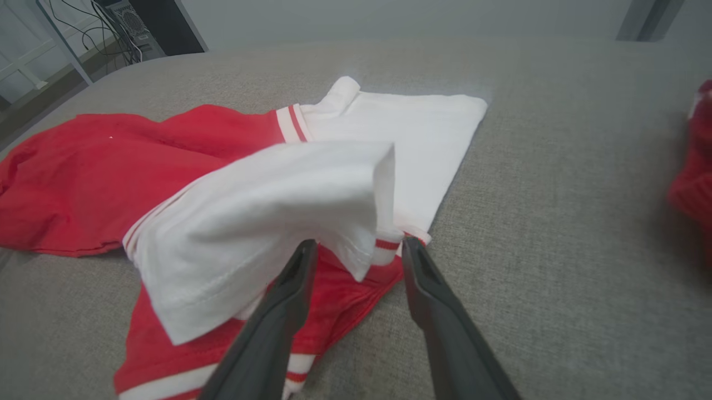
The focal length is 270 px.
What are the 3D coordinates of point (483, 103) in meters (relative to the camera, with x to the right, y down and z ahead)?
(0.087, -0.082, 0.185)

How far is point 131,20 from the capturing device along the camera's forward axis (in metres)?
1.05

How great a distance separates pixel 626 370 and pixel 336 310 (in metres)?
0.11

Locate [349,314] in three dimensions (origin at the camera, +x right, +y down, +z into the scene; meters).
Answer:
(-0.003, 0.040, 0.121)

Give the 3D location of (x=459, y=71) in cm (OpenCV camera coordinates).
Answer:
(8.7, -12.8, 23.0)

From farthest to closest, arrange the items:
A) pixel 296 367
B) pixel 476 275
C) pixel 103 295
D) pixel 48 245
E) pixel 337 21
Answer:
pixel 337 21 → pixel 48 245 → pixel 103 295 → pixel 476 275 → pixel 296 367

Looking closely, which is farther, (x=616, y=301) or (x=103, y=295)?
(x=103, y=295)

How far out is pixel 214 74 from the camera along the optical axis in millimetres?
338

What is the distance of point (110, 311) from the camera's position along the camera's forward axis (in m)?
0.16

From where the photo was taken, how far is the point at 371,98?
0.715 feet

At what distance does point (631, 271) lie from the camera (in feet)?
0.38

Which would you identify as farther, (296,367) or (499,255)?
(499,255)

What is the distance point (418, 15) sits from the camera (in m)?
0.52

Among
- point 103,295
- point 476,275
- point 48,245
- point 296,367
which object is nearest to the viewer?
point 296,367

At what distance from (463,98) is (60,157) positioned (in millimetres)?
320

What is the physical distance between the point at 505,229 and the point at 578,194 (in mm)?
44

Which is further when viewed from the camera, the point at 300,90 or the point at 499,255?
the point at 300,90

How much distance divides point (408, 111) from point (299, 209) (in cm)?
14.0

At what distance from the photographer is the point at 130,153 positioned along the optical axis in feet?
0.64

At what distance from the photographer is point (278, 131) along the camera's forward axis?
0.623ft

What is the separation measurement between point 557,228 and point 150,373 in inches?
7.50

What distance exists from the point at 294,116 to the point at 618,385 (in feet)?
0.72

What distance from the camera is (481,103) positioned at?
18.5 centimetres
